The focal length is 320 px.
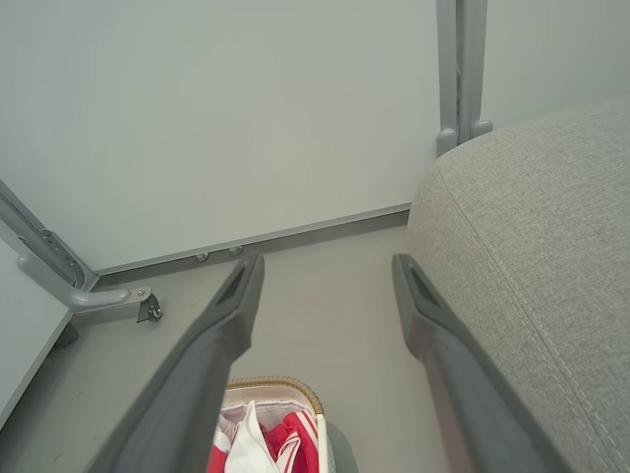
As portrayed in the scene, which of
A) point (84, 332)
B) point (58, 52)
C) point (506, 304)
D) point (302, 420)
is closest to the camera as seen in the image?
point (506, 304)

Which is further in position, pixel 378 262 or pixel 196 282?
pixel 196 282

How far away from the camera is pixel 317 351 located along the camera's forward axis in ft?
1.991

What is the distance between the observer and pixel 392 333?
1.948 feet

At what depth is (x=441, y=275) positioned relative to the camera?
0.320 meters

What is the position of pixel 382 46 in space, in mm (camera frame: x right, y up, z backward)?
(116, 325, -547)

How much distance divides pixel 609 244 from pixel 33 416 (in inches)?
39.57

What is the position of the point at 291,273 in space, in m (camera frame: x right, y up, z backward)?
(-0.058, -0.091, -0.782)

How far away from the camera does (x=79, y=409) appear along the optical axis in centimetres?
65.1

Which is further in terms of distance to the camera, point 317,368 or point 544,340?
point 317,368

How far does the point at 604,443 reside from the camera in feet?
0.526

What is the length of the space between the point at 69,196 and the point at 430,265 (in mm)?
793

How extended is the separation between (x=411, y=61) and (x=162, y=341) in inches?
30.39

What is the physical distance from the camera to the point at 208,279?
85.1cm

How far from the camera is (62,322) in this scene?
744mm

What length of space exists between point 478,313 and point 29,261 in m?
0.858

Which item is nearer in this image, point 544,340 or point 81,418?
point 544,340

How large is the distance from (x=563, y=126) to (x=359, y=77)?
349mm

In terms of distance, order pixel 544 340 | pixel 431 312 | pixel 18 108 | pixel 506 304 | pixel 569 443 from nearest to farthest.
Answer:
pixel 431 312 → pixel 569 443 → pixel 544 340 → pixel 506 304 → pixel 18 108

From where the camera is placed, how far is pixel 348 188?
0.723 m

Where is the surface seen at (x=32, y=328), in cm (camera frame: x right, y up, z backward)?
(-60.6, -19.8, -67.2)

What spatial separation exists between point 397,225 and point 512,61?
406 mm

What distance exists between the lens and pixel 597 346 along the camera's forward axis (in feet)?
0.603
